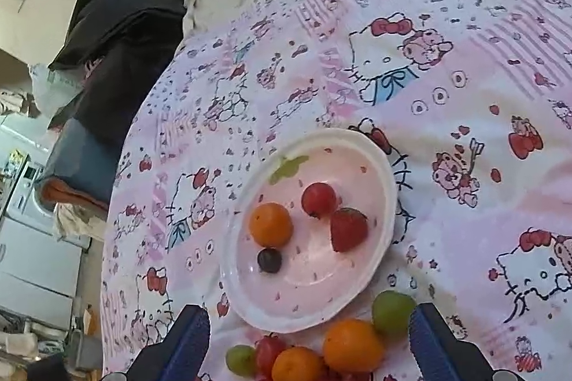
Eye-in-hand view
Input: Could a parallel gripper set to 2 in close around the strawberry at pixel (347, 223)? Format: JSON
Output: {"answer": true}
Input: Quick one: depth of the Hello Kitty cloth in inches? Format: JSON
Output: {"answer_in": 8.1}
